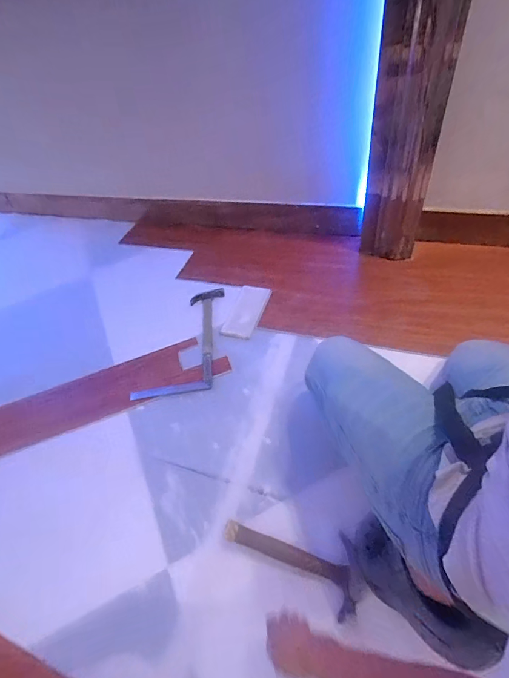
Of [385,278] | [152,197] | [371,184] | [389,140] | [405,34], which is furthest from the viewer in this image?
[152,197]

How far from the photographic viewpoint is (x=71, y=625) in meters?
0.683

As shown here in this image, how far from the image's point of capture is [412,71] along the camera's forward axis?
805 mm

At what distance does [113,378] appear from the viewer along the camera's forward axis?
1.056m

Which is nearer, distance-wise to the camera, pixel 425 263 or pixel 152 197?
pixel 425 263

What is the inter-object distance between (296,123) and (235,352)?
69.1 centimetres

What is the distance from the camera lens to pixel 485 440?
1.460 feet

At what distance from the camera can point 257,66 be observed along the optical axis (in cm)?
78.4

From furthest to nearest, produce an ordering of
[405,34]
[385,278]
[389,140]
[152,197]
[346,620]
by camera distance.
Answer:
1. [152,197]
2. [385,278]
3. [389,140]
4. [405,34]
5. [346,620]

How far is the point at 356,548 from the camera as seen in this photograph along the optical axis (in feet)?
2.257

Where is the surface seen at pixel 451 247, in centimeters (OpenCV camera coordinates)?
(66.8, -30.9, 120.2)

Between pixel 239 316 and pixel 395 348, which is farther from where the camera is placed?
pixel 239 316

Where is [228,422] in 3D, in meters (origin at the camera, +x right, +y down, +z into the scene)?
(-0.070, 0.221, 0.940)

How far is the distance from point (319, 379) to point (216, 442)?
378 mm

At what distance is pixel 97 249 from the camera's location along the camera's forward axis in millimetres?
1507

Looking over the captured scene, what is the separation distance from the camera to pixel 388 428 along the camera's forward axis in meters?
0.536

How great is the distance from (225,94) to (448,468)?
87.5 cm

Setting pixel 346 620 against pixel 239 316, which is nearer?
pixel 346 620

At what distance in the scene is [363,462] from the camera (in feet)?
1.763

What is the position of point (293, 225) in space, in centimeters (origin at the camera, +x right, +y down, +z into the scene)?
(14.9, -43.3, 135.2)

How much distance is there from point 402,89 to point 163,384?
3.180 feet

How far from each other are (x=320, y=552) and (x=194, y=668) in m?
0.305

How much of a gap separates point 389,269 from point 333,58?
24.46 inches
